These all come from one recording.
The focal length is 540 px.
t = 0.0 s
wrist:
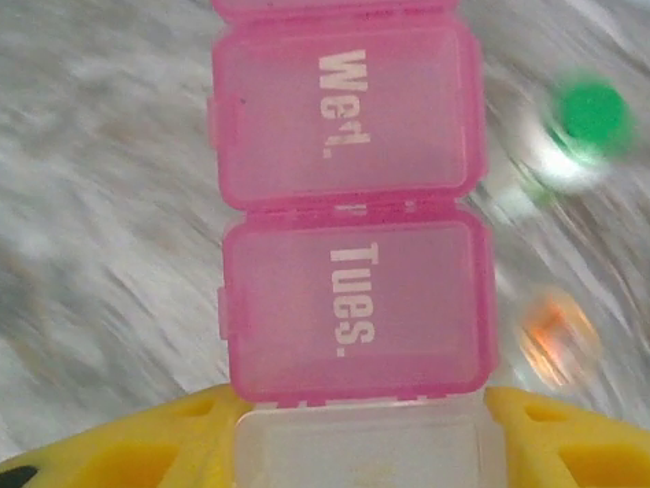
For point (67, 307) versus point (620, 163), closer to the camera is point (67, 307).
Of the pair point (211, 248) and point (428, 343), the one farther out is point (211, 248).
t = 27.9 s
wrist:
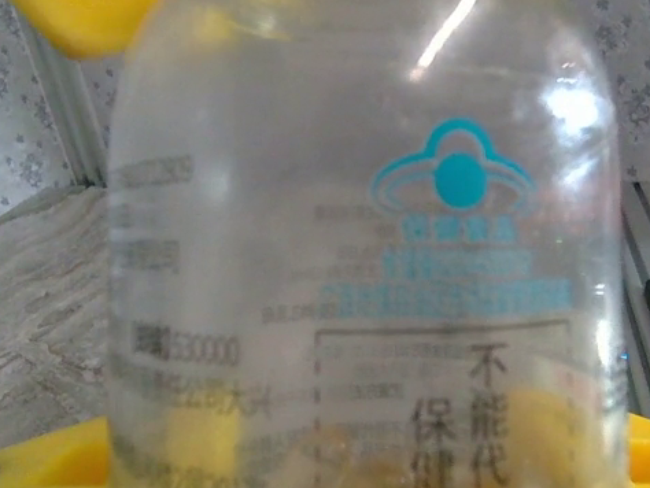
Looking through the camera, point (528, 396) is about 5.1 cm away.
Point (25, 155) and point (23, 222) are 11.3 cm apart.
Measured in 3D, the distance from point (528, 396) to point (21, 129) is 83.6 cm.
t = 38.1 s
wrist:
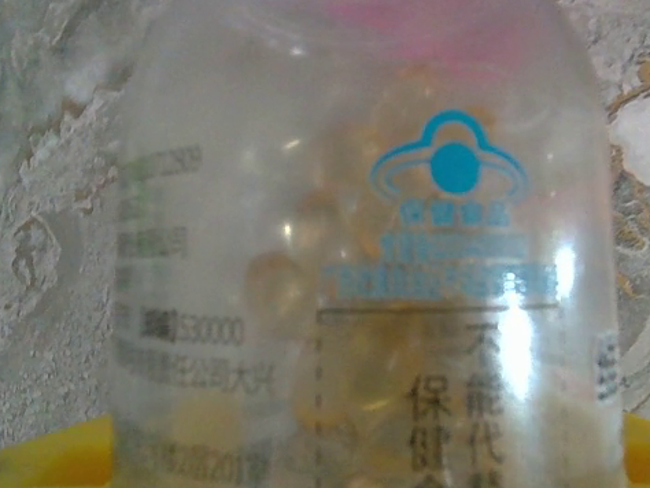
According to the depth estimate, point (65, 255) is 15.3 cm from the camera.
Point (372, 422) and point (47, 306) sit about 14.0 cm from each other.
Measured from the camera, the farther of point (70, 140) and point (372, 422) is point (70, 140).
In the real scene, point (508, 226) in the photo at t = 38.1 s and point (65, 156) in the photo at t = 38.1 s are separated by 12.9 cm, point to point.
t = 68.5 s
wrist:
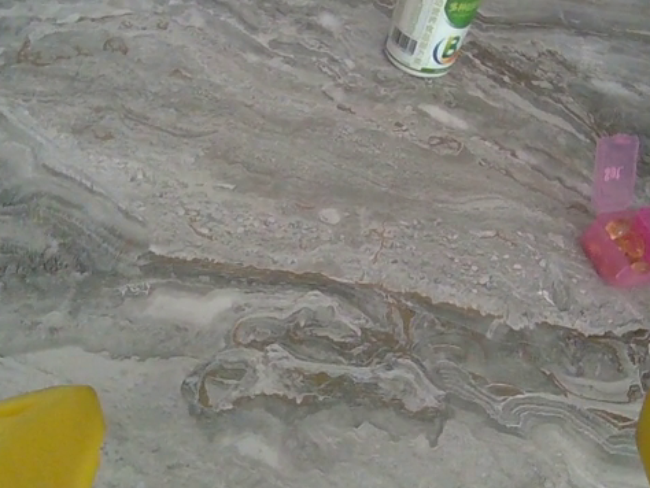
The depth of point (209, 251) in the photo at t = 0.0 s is 30.7 cm.
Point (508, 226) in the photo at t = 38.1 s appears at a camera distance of 5.1 cm.
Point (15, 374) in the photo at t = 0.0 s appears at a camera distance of 27.6 cm.
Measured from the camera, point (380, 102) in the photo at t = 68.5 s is 32.8 cm away.
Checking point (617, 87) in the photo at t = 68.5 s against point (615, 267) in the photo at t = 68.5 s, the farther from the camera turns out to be point (617, 87) in the photo at t = 68.5 s.
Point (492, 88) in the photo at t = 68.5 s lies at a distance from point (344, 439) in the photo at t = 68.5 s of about 25.7 cm.
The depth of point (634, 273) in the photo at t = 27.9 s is 48.2 cm.
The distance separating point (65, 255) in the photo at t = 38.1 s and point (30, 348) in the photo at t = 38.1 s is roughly 3.4 cm.
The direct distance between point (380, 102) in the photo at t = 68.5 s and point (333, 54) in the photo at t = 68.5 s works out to 5.1 cm.
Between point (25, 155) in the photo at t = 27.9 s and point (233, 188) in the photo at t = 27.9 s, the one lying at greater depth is point (25, 155) in the photo at t = 27.9 s.
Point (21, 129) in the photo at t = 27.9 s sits 74.6 cm from the camera.
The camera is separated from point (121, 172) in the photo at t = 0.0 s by 31.0 cm.
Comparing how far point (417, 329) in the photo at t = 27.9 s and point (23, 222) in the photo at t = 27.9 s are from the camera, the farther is point (23, 222) in the photo at t = 27.9 s.
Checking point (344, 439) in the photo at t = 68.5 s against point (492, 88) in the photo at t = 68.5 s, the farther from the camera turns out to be point (492, 88) in the photo at t = 68.5 s.
